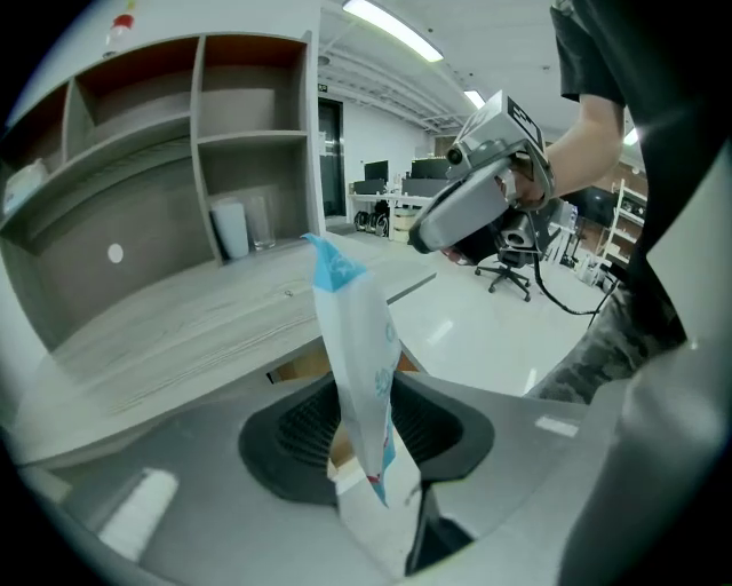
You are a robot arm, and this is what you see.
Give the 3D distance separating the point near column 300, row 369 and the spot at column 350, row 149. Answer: 387.9 cm
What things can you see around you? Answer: I can see a blue and white packet, a wooden desk with shelves, two cups, an office chair, monitors, and a person holding a handheld gripper device.
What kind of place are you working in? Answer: An office or lab room
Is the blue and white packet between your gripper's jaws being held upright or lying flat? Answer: Upright
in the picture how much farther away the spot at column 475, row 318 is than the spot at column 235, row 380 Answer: 114.2 cm
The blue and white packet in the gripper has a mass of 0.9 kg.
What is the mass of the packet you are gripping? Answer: The packet has a mass of 0.9 kg.
